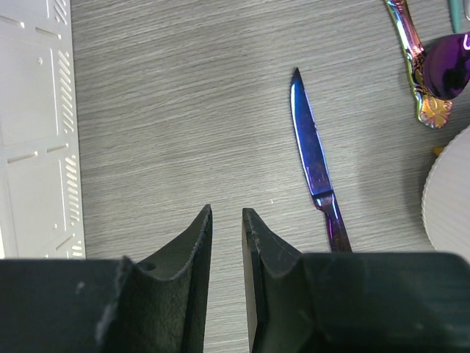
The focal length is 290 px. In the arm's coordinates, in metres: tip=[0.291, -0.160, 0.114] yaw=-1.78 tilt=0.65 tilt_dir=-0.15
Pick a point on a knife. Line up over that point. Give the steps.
Knife: pixel (312, 157)
Going straight down, the gripper lands at: (235, 172)
Offset right in the image ≈ 0.064 m
Offset up in the image ≈ 0.015 m
Image right, in the arm's axes = (cos(yaw), sin(yaw)) = (cos(-1.78), sin(-1.78)) = (-0.208, -0.978)
Image up, in the arm's axes = (-sin(yaw), cos(yaw)) = (0.978, -0.208)
Move = offset right × image right + offset up × image up = 0.064 × (-0.208, -0.978) + 0.015 × (0.978, -0.208) = (0.001, -0.066) m
Goal = tip + move = (0.291, -0.160) + (0.001, -0.066) = (0.292, -0.226) m
Length of the move = √(0.001² + (-0.066)²) = 0.066 m
Already lined up (within 0.02 m)? 0.066 ≥ 0.02, so no
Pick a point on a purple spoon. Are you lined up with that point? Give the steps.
Purple spoon: pixel (446, 69)
Going straight down, the gripper lands at: (235, 172)
Offset right in the image ≈ 0.150 m
Offset up in the image ≈ 0.081 m
Image right, in the arm's axes = (cos(yaw), sin(yaw)) = (cos(-1.78), sin(-1.78)) = (-0.208, -0.978)
Image up, in the arm's axes = (-sin(yaw), cos(yaw)) = (0.978, -0.208)
Move = offset right × image right + offset up × image up = 0.150 × (-0.208, -0.978) + 0.081 × (0.978, -0.208) = (0.048, -0.164) m
Goal = tip + move = (0.291, -0.160) + (0.048, -0.164) = (0.339, -0.324) m
Length of the move = √(0.048² + (-0.164)²) = 0.171 m
Lined up (within 0.02 m)? 0.171 ≥ 0.02, so no
